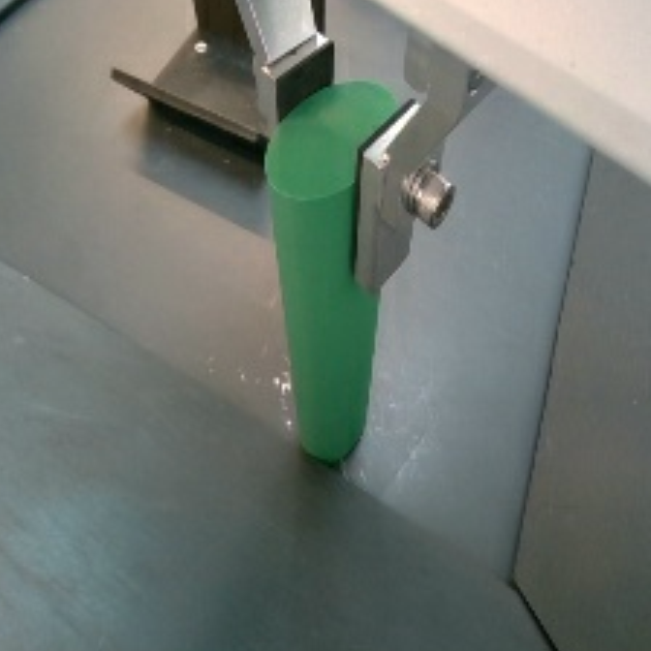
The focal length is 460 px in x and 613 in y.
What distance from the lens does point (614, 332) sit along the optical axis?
0.788ft

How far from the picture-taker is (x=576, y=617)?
18.6 centimetres

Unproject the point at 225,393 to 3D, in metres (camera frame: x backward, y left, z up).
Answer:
(-0.259, 0.057, -0.029)

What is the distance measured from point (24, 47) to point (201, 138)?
190mm

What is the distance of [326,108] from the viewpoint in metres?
0.133

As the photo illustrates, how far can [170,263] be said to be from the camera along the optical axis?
11.62 inches

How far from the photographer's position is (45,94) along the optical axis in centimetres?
36.1

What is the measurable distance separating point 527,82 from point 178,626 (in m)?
0.140

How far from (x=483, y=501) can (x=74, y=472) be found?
191 mm

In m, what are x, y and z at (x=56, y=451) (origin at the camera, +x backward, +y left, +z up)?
(-0.172, 0.103, -0.037)

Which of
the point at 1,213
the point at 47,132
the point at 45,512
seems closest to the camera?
the point at 45,512

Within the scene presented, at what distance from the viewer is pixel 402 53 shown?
15.12 inches

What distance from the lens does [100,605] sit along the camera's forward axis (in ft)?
0.438

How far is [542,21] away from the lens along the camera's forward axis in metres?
0.064

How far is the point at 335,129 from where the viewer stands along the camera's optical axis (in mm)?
129

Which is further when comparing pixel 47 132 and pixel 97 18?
pixel 97 18

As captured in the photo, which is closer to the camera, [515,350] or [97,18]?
[515,350]

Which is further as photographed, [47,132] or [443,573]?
[47,132]

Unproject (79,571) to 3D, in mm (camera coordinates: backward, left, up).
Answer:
(-139, 76, -57)

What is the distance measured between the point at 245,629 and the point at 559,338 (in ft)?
0.694

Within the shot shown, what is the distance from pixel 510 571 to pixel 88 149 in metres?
0.349

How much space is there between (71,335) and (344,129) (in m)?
0.186

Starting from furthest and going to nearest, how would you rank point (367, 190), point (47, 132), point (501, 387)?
point (47, 132) → point (501, 387) → point (367, 190)
